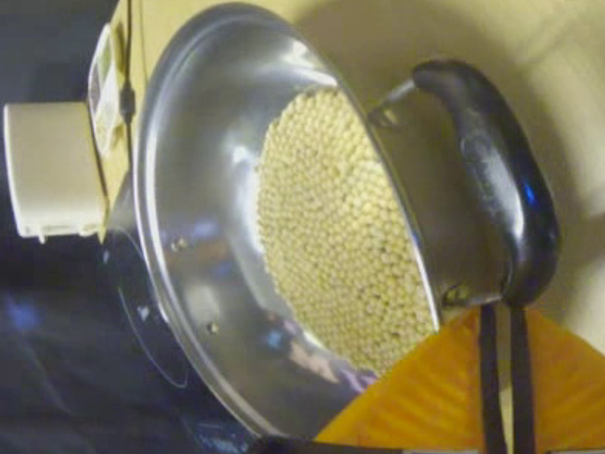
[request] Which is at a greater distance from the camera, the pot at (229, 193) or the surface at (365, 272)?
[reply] The pot at (229, 193) sits farther back.
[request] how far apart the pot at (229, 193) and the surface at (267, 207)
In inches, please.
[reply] Roughly 1.3 inches in a straight line.
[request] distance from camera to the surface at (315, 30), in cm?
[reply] Estimated at 27.9 centimetres.
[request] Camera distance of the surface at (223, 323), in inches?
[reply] Close to 13.6 inches.
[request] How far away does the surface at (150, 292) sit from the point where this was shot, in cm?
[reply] It's roughly 50.5 centimetres from the lens.
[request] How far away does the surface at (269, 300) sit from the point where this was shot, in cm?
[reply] About 34.8 centimetres.
